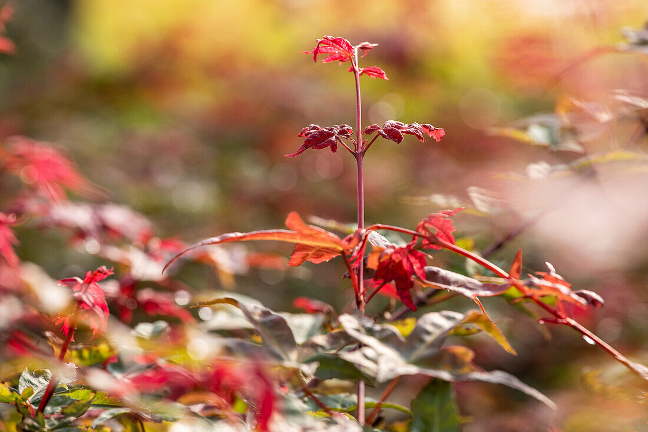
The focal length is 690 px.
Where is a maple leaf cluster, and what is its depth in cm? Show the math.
Pixel: (346, 55)
Edge pixels: (317, 43), (389, 79)
Span in the image = sqrt((389 - 317)^2 + (79 - 43)^2) = 80 px
Actual span ≈ 3.5 cm
Distance = focal length * actual span / span in the image = 690 * 3.5 / 80 = 30.2 cm
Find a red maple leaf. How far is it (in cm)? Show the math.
Pixel: (402, 128)
Edge pixels: (364, 129), (445, 132)
Span in the image = sqrt((445 - 364)^2 + (132 - 129)^2) = 81 px
Actual span ≈ 3.3 cm
Distance = focal length * actual span / span in the image = 690 * 3.3 / 81 = 28.1 cm
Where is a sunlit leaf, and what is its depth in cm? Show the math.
Pixel: (277, 234)
Edge pixels: (167, 263), (339, 237)
Span in the image = sqrt((339 - 167)^2 + (263 - 237)^2) = 174 px
Actual span ≈ 6.5 cm
Distance = focal length * actual span / span in the image = 690 * 6.5 / 174 = 25.8 cm
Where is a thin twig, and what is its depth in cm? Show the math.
Pixel: (383, 399)
Edge pixels: (367, 424), (397, 376)
Span in the image = sqrt((397 - 367)^2 + (424 - 376)^2) = 57 px
Actual span ≈ 2.5 cm
Distance = focal length * actual span / span in the image = 690 * 2.5 / 57 = 30.3 cm
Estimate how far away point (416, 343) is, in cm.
26.6
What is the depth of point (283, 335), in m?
0.270
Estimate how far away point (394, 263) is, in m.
0.268
